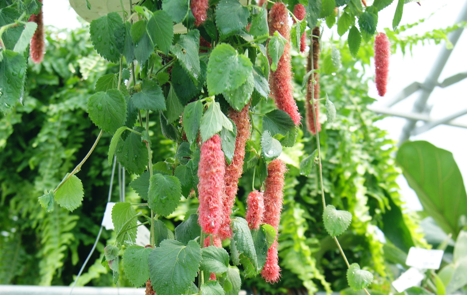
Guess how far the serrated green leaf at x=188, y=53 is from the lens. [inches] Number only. 12.7
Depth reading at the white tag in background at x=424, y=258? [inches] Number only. 28.9
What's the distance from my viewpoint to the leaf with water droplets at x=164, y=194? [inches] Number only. 12.8
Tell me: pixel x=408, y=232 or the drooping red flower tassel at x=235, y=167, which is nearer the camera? drooping red flower tassel at x=235, y=167
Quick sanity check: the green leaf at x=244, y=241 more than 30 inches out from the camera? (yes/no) No.
